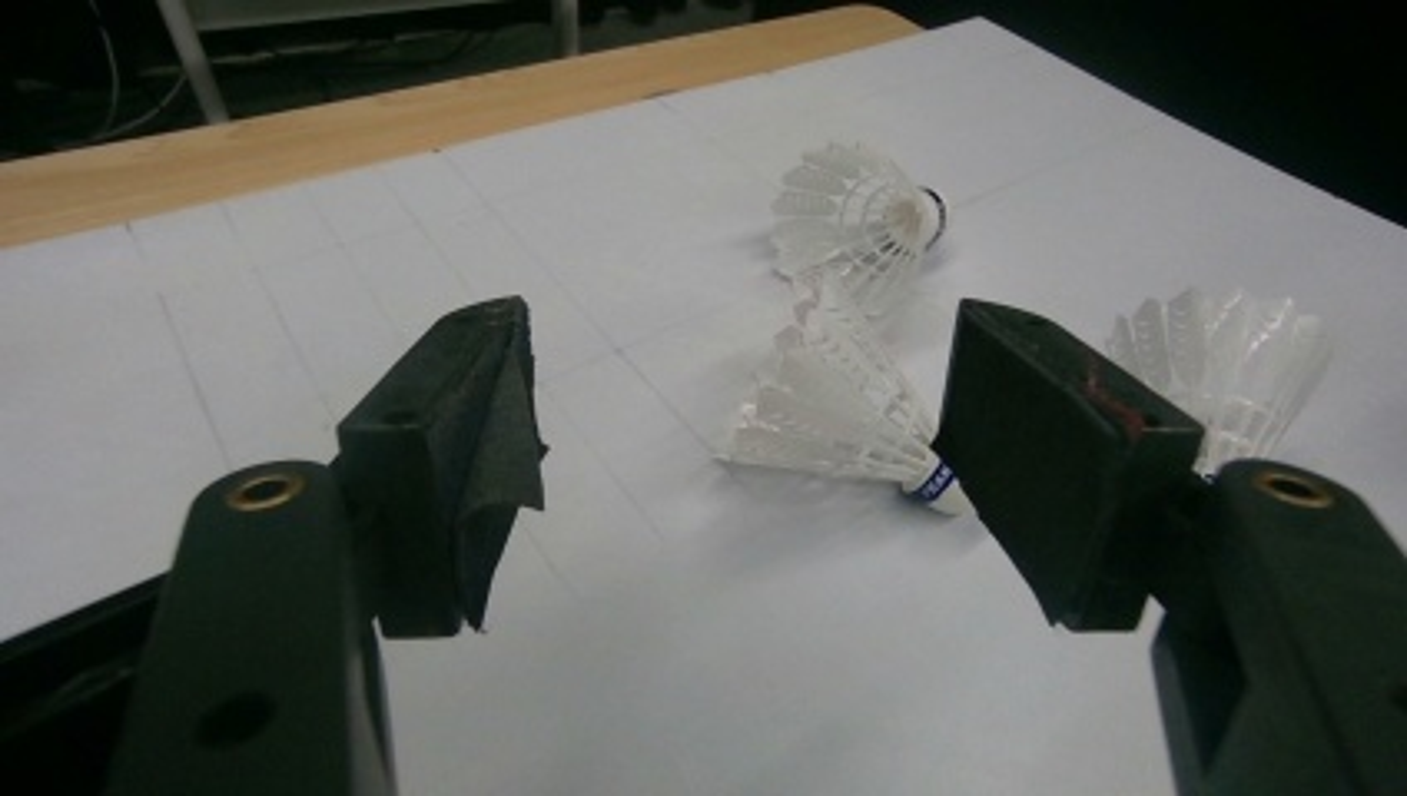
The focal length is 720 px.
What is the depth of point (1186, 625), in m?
0.072
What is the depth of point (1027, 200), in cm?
35.6
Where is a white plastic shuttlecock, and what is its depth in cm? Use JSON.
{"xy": [1229, 353], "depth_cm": 21.6}
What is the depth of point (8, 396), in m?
0.209
